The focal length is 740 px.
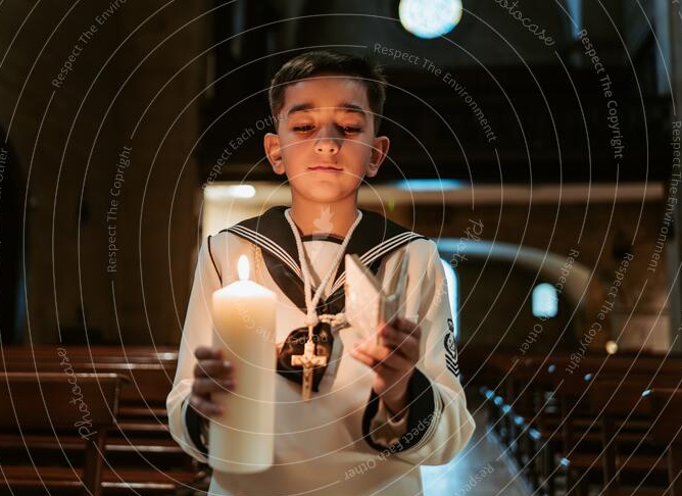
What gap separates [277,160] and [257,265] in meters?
0.21

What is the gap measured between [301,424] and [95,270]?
3.86 metres

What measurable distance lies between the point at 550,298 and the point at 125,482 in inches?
391

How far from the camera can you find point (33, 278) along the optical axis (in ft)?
13.9

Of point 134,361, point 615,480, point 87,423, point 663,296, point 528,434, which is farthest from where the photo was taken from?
point 663,296

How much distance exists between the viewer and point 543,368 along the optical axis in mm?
2822

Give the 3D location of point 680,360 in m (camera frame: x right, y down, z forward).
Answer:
(1.38, 0.46, 3.03)

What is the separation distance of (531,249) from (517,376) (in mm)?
6548

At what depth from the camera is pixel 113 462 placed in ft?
9.08

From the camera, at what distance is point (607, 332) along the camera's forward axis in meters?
8.54

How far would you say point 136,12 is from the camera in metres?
3.24

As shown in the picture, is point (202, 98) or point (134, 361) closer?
point (134, 361)

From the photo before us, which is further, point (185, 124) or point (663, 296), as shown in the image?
point (663, 296)

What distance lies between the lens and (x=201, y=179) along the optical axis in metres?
5.06

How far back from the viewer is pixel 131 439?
2.79m

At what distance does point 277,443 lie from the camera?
122cm

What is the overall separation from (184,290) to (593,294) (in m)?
6.11

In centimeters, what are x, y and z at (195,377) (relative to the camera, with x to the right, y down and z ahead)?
(-20, 18, 100)

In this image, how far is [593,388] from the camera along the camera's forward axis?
2.09 meters

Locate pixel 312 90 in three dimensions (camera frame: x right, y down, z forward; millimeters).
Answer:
(-49, -276, 1297)

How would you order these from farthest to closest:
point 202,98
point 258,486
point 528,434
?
point 202,98
point 528,434
point 258,486

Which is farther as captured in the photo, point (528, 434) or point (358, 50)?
point (528, 434)

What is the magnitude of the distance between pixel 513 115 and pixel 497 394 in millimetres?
4082
